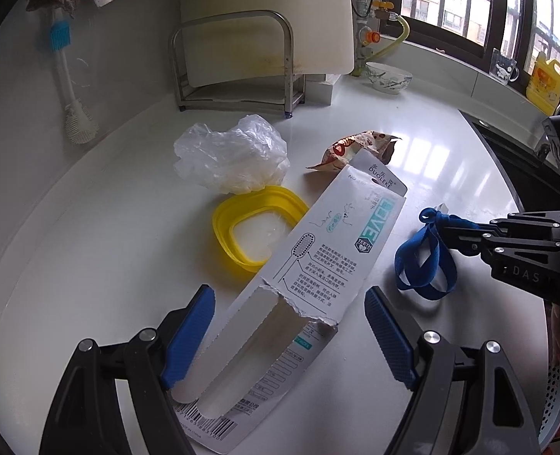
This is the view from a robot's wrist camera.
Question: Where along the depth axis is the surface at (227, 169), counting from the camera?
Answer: 11.9 cm

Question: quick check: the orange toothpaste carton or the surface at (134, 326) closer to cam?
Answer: not in frame

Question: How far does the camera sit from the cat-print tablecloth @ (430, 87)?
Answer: cat-print tablecloth not found

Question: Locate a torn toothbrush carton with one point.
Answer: (328, 253)

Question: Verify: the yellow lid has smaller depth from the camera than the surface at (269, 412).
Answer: no

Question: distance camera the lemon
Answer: not visible

